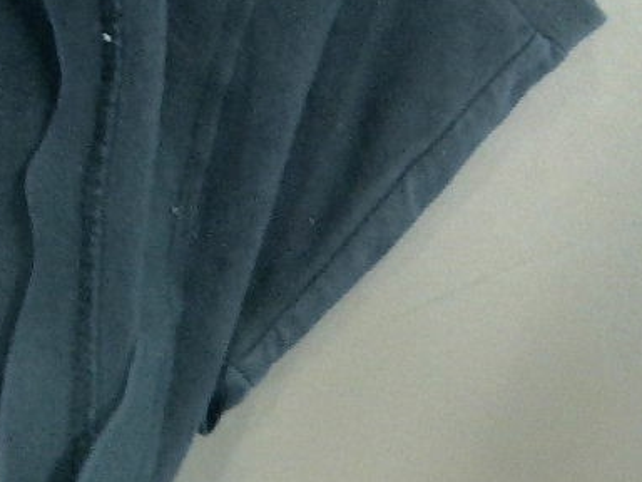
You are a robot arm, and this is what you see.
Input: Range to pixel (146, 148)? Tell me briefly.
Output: From the lens, pixel (146, 148) is about 6.9in away.
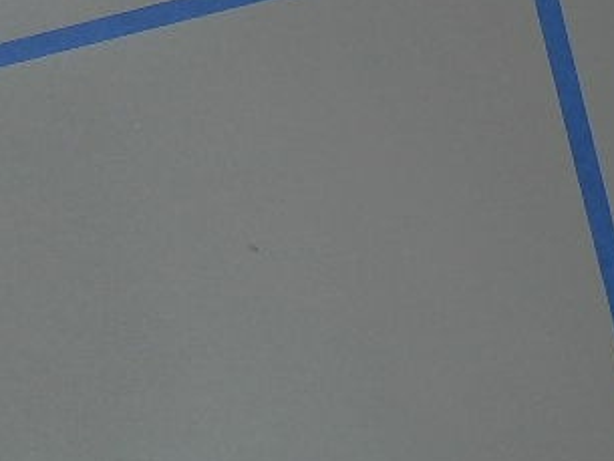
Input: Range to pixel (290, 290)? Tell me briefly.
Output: From the lens, pixel (290, 290) is about 16.0in away.
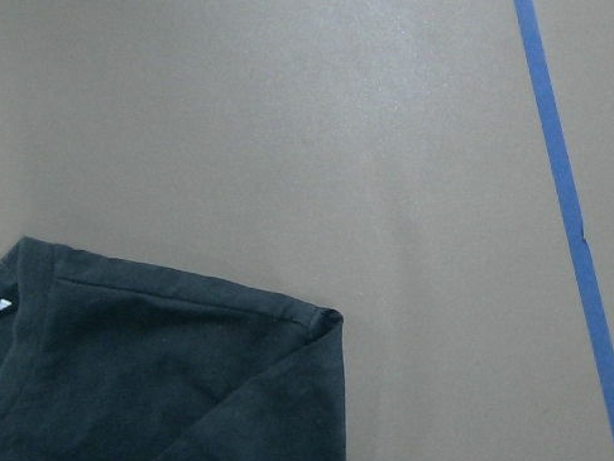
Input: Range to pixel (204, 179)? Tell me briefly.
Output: From the lens, pixel (204, 179) is about 11.9in away.
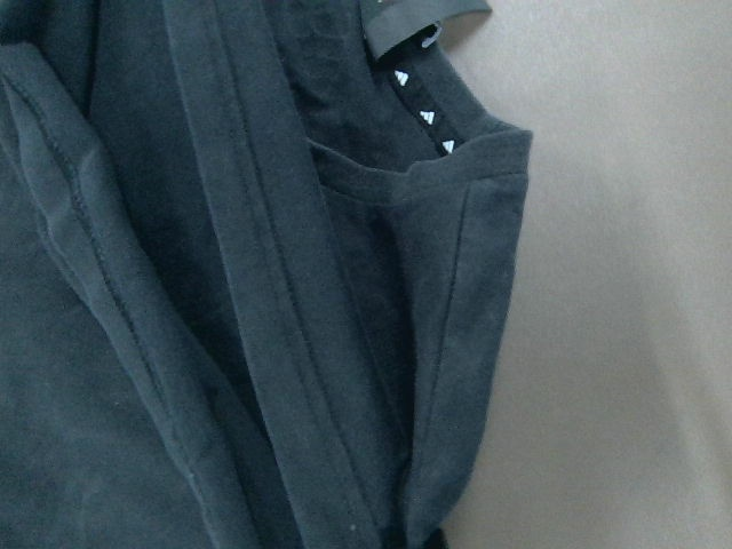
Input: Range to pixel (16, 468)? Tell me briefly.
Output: From the lens, pixel (16, 468) is about 8.6in away.
